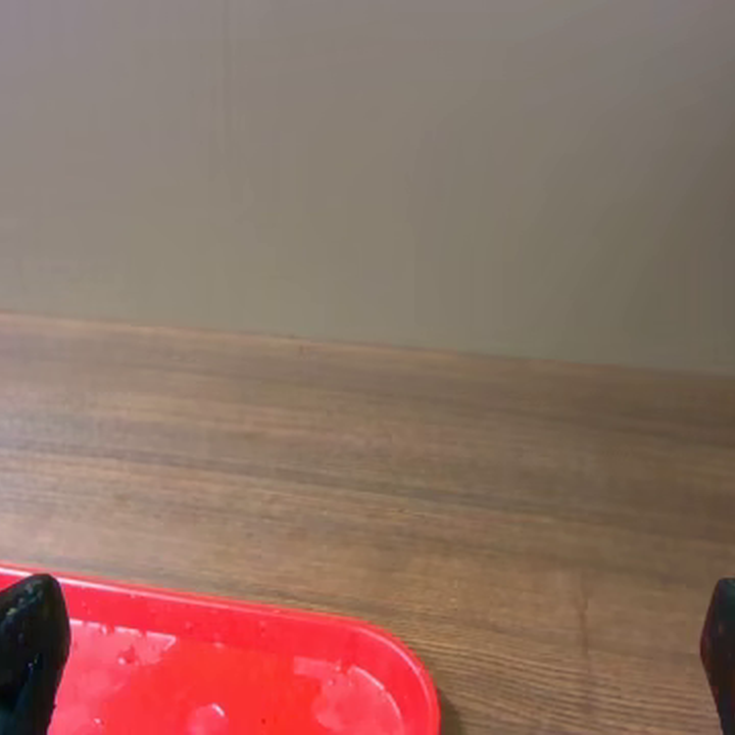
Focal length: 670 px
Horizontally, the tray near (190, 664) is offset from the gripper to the left.
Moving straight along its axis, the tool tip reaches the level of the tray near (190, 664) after 142 millimetres.
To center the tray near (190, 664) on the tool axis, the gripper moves 89 millimetres to the left and 176 millimetres down.
